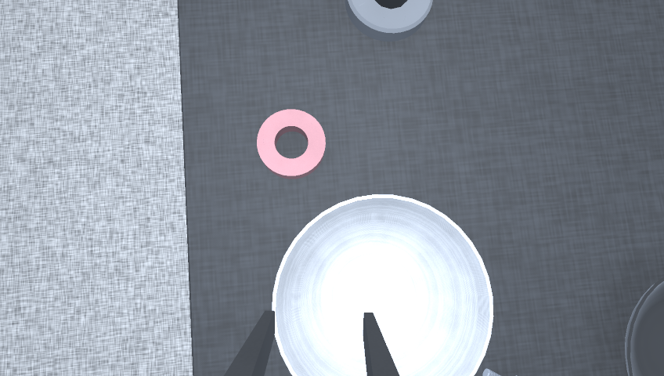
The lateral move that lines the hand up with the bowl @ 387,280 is 55 millimetres right.
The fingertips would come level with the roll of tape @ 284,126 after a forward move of 244 millimetres.
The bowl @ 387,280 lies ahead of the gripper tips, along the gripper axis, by 218 millimetres.
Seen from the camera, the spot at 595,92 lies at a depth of 417 millimetres.
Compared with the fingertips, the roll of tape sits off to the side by 44 millimetres left.
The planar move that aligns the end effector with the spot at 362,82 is 33 millimetres right and 106 millimetres up.
